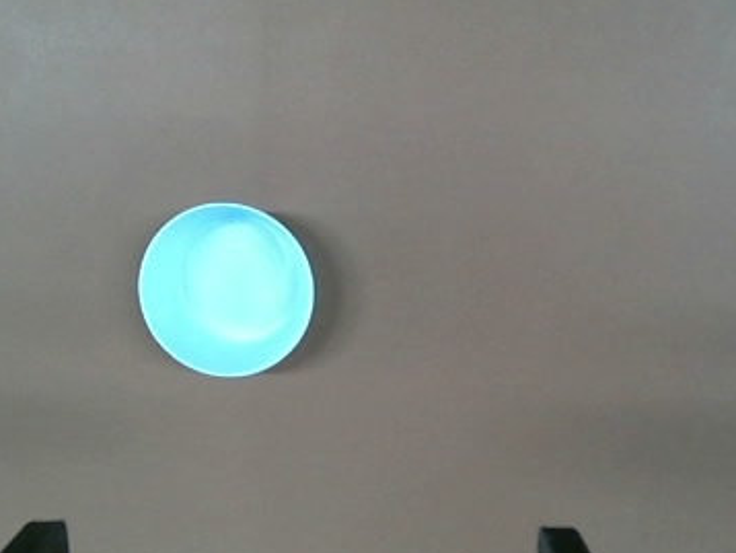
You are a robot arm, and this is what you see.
camera depth of point 634,295	556 mm
line length point 591,29 to point 126,210	348 mm
point 126,210 distance to camera	573 mm
